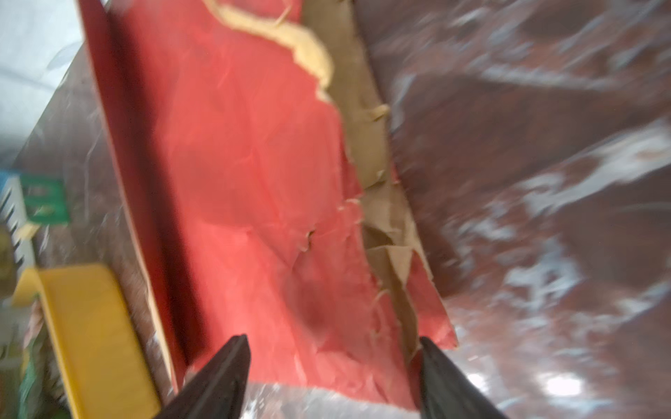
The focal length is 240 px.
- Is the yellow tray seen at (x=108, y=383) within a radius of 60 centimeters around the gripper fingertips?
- yes
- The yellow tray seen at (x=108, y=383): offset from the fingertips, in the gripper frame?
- 22.2 centimeters left / 16.2 centimeters down / 7.5 centimeters forward
